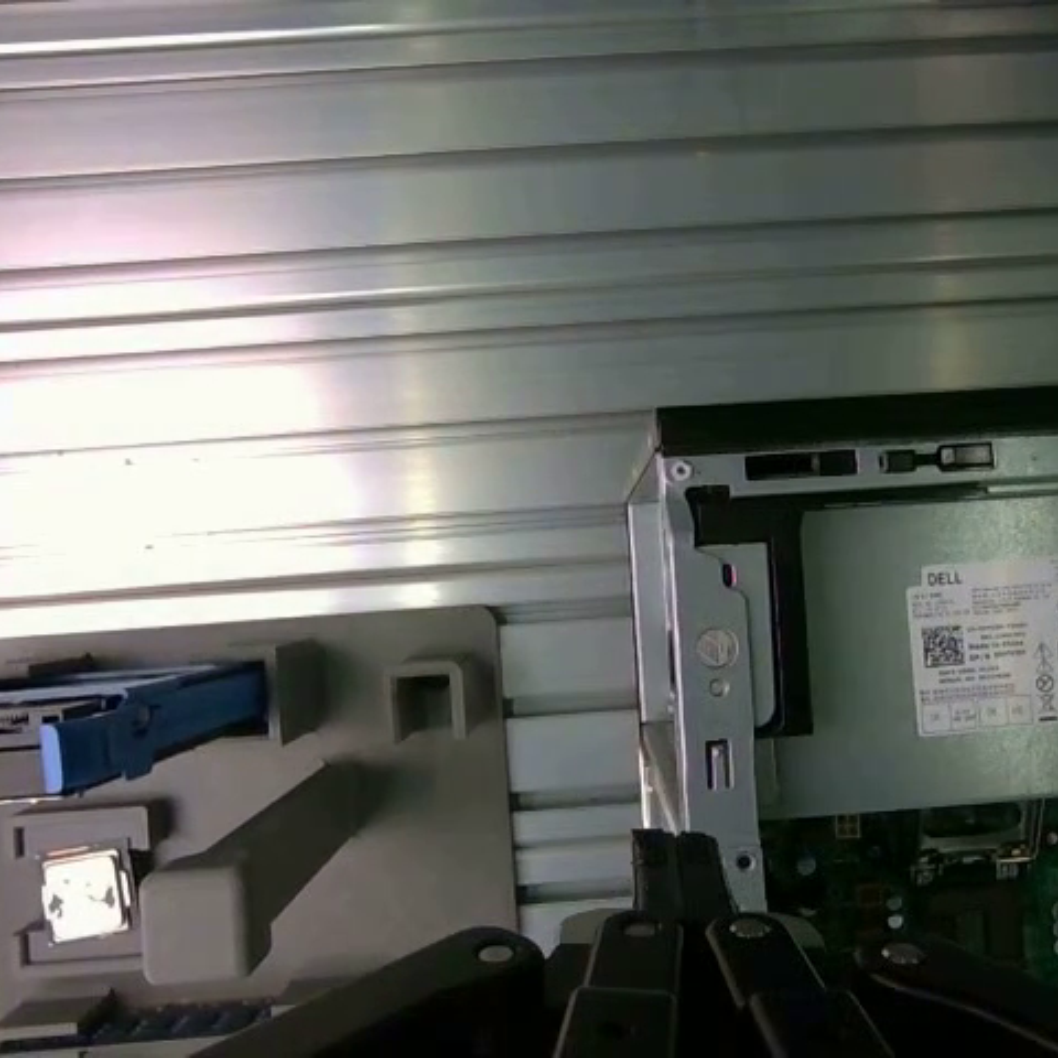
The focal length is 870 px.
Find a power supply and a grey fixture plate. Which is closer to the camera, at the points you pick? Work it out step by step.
Power supply: pixel (1010, 662), depth: about 21.8 cm
Grey fixture plate: pixel (349, 882), depth: about 36.1 cm
Depths: 21.8 < 36.1
Answer: power supply
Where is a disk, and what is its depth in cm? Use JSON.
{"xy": [89, 719], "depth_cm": 21.4}
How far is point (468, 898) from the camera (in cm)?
36.3
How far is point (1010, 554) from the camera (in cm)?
21.8
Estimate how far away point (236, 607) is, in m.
0.37
